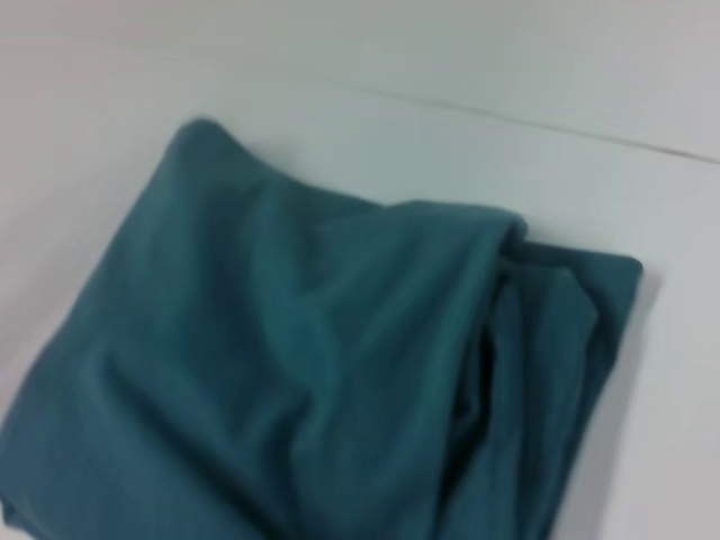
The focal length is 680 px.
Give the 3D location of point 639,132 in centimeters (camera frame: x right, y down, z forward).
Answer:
(14.6, -7.6, 36.9)

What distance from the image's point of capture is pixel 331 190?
15.32 inches

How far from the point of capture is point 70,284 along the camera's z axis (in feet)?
1.359

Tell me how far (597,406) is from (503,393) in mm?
48

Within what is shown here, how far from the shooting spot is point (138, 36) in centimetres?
55.1

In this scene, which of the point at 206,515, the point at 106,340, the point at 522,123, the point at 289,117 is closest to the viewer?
the point at 206,515

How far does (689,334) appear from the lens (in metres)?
0.300

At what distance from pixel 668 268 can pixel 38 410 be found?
0.301 m

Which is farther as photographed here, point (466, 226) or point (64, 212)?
point (64, 212)

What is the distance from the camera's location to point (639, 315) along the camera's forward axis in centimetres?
31.1

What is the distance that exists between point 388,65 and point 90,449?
29.6cm

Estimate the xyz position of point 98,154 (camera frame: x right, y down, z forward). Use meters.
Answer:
(-0.187, -0.083, 0.480)

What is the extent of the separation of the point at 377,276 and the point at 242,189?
10.5 centimetres

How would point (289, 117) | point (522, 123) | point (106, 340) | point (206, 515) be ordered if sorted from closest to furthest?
point (206, 515) → point (106, 340) → point (522, 123) → point (289, 117)

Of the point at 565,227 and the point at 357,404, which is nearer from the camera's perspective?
the point at 357,404

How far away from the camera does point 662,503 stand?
26.5 centimetres

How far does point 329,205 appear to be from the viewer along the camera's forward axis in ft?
1.247

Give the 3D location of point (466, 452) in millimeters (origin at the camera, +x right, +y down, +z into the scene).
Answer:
(39, 71, 268)

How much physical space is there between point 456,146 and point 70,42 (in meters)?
0.367

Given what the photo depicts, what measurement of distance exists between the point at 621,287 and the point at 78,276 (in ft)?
1.012

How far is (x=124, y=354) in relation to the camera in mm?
307

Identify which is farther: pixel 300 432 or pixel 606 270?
pixel 606 270

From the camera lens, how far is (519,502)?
0.865ft
